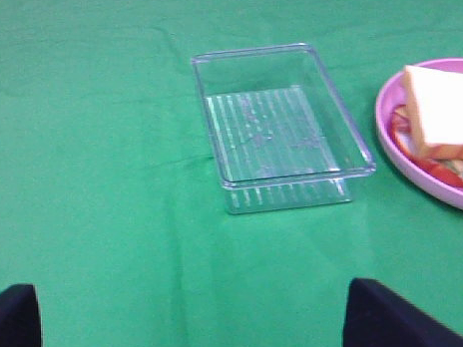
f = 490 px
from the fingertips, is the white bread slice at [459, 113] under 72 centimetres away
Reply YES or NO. YES
